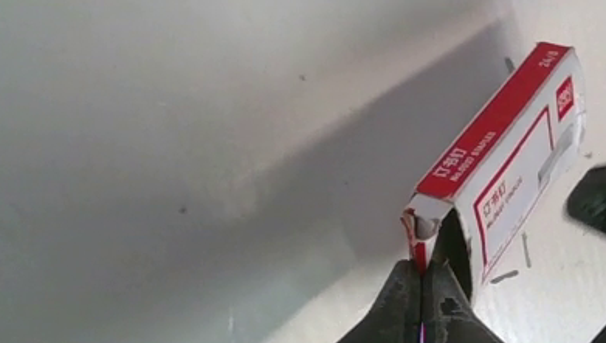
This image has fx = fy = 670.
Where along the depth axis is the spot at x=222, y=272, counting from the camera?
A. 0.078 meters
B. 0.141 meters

B

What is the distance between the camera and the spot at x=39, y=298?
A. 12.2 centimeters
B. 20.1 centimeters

A

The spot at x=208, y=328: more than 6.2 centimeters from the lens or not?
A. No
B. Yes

B

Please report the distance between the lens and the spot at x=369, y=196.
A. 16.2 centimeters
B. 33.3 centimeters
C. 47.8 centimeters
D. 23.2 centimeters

A

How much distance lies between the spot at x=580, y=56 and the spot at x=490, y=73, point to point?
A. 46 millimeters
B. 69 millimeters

A

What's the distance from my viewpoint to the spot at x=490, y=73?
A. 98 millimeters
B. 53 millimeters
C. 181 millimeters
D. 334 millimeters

C

